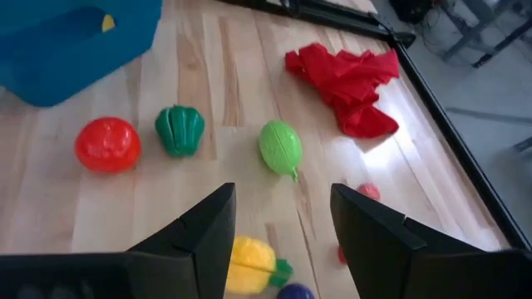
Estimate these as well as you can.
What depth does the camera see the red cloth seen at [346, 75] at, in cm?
39.0
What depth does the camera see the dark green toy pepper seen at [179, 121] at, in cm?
28.0
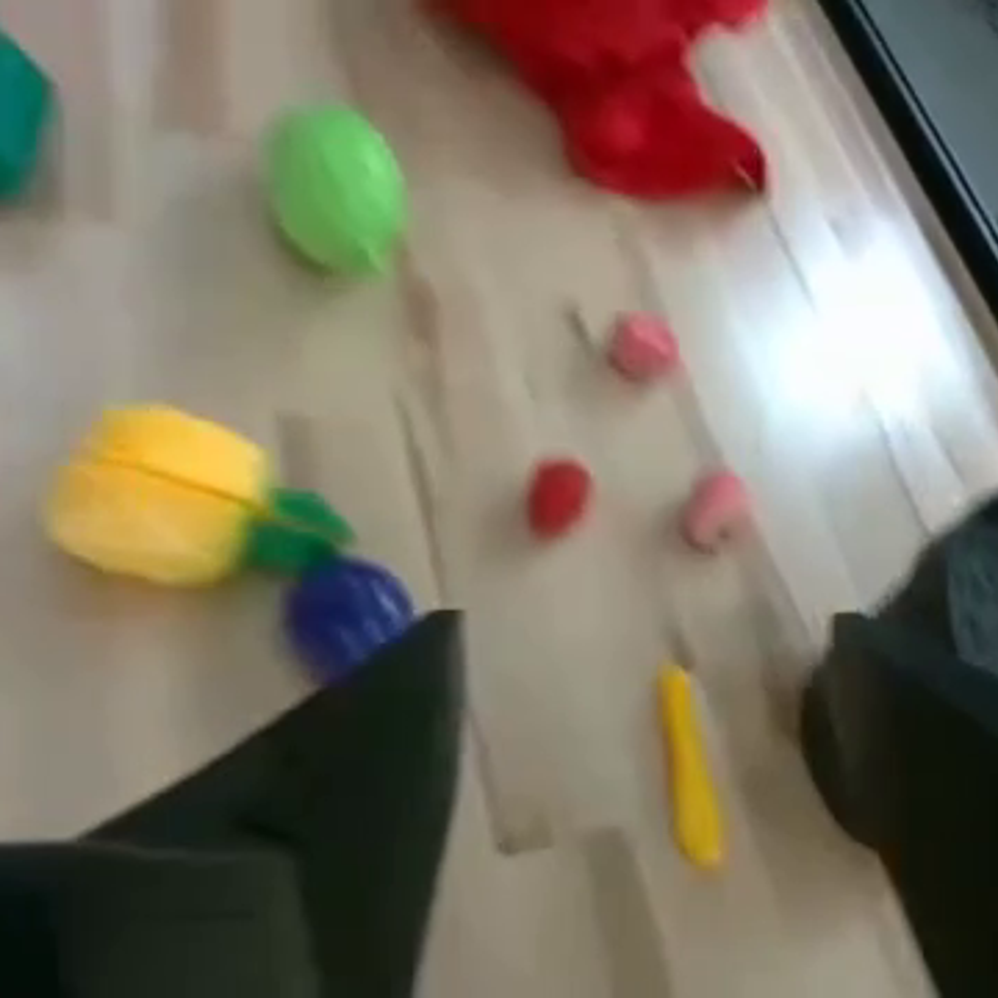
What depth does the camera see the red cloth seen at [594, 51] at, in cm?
40.6
